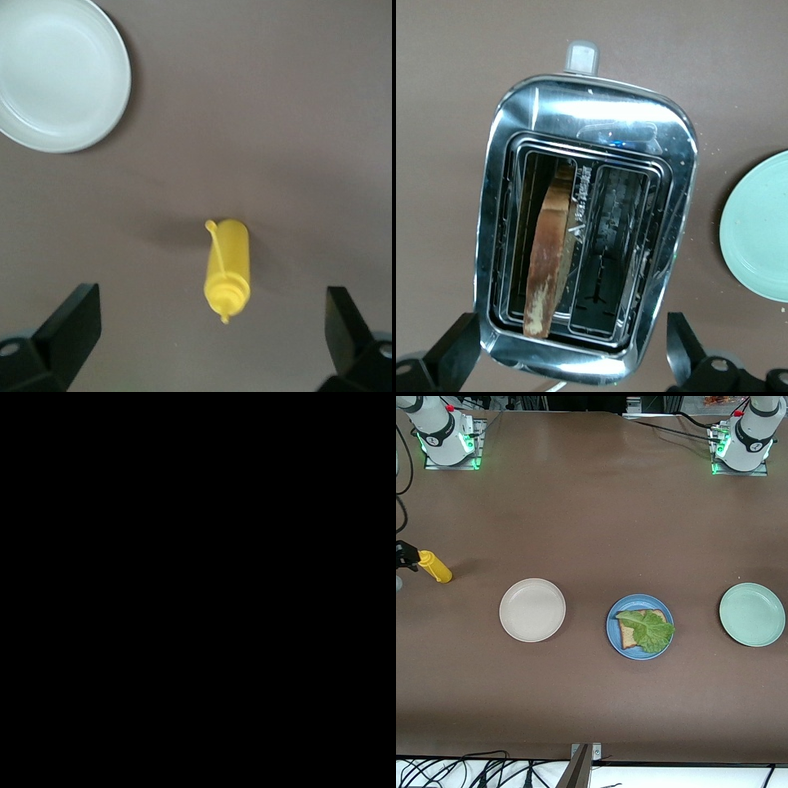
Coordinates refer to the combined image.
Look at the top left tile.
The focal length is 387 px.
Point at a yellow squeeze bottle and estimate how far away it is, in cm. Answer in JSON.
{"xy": [228, 267], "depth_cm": 41.2}
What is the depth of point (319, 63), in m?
0.480
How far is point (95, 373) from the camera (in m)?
0.598
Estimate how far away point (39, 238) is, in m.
0.540
